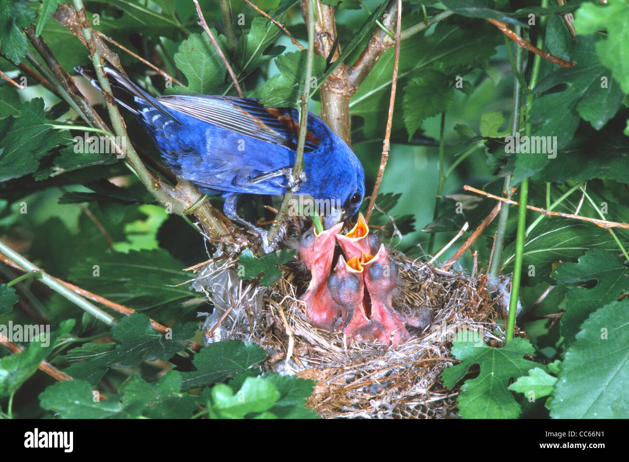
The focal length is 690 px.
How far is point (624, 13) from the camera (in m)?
0.203
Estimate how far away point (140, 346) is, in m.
0.277
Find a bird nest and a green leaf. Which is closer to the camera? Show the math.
Bird nest: at (354, 359), depth: about 30.7 cm
Green leaf: at (134, 347), depth: about 27.7 cm
Compare the depths: 27.7 < 30.7
Closer to the camera: green leaf
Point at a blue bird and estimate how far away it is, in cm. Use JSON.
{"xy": [243, 148], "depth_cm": 35.2}
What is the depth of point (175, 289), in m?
0.346
